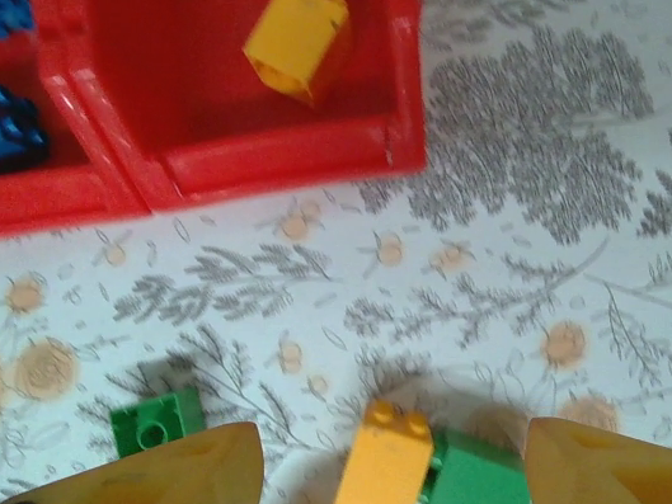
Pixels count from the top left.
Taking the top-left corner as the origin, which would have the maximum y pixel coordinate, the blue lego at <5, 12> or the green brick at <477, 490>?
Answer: the green brick
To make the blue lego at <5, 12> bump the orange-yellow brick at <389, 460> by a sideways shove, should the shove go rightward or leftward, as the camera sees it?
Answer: rightward
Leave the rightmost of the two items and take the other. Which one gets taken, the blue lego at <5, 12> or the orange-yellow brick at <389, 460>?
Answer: the blue lego
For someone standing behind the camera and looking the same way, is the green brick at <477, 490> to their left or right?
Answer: right
